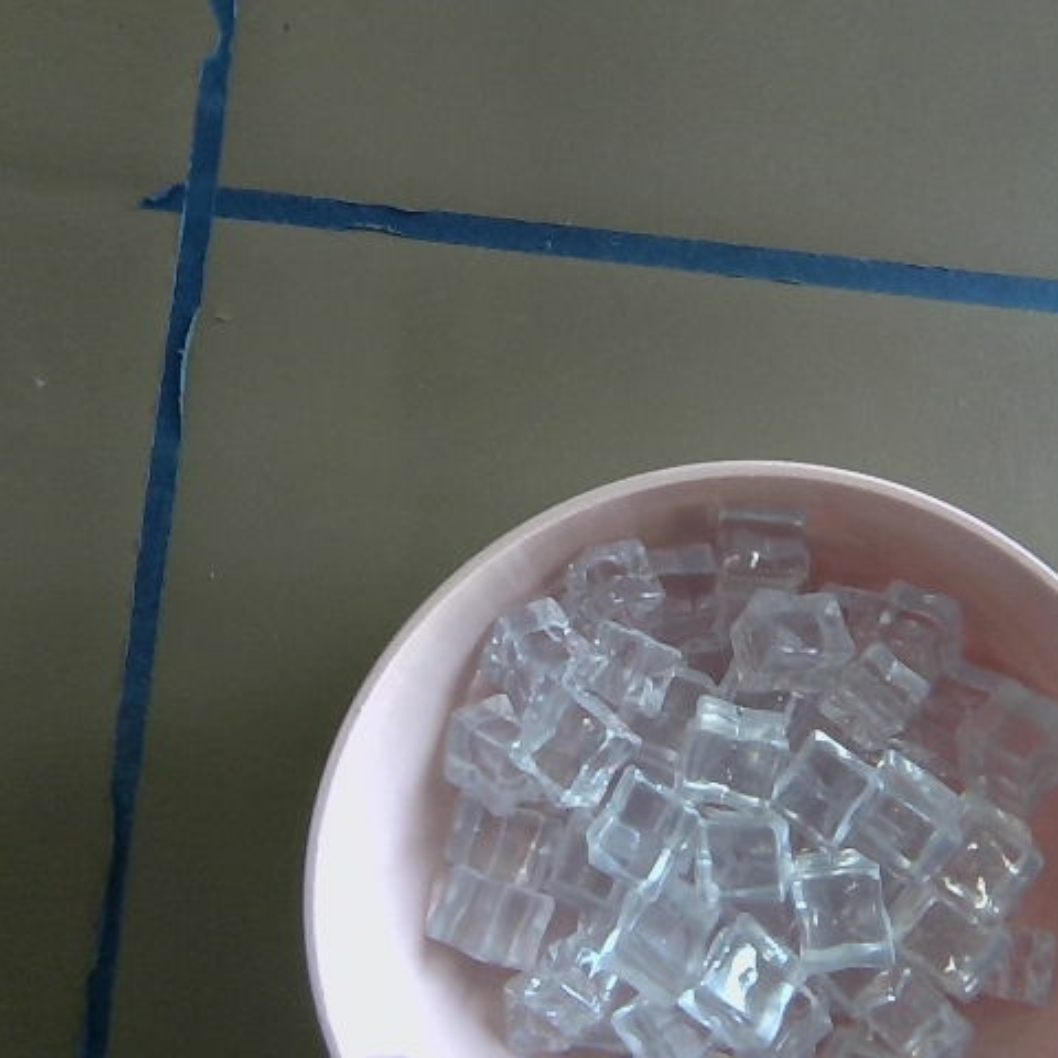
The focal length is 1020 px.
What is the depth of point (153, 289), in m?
0.332
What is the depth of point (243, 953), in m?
0.334
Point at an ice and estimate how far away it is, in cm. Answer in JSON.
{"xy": [838, 902], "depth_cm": 26.3}
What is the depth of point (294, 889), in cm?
33.3
